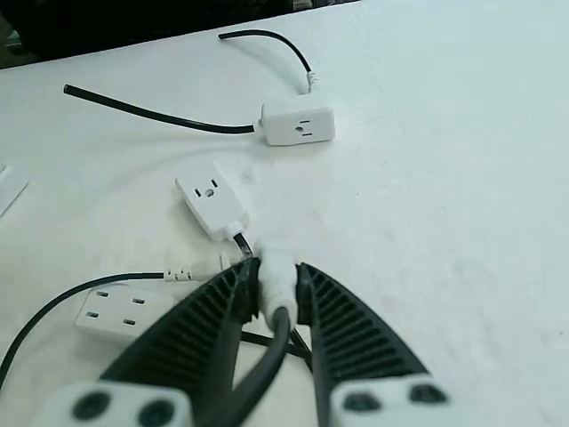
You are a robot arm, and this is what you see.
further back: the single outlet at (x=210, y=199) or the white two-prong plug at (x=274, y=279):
The single outlet.
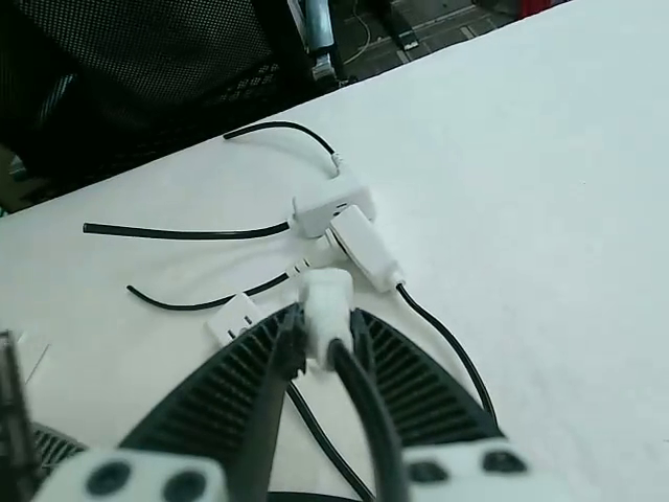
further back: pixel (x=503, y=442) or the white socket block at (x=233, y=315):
The white socket block at (x=233, y=315).
